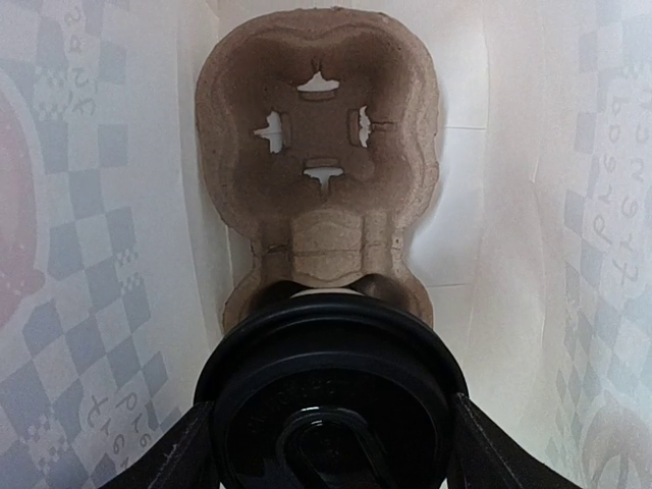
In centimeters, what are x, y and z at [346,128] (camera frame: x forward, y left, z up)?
(16.5, -0.9, 5.6)

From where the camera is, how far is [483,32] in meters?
0.16

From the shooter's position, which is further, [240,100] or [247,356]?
[240,100]

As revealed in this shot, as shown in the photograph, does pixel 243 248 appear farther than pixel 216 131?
Yes

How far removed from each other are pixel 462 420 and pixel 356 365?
0.03m

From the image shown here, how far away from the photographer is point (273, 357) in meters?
0.08

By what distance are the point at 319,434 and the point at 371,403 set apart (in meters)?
0.01

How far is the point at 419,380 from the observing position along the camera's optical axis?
7.6 centimetres

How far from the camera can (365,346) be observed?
0.254 ft

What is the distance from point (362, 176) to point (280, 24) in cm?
8.4

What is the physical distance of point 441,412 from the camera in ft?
0.25

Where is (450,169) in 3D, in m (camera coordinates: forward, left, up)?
(0.181, -0.068, 0.040)

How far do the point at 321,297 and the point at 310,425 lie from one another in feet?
0.11

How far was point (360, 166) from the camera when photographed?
168 mm

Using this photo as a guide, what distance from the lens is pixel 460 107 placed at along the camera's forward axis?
0.17 metres

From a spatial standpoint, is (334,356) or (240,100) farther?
(240,100)

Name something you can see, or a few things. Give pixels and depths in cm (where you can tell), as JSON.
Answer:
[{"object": "takeout coffee", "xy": [331, 377], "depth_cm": 7.5}, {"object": "brown pulp cup carrier", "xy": [321, 143]}]

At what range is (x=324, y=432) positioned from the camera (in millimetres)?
75
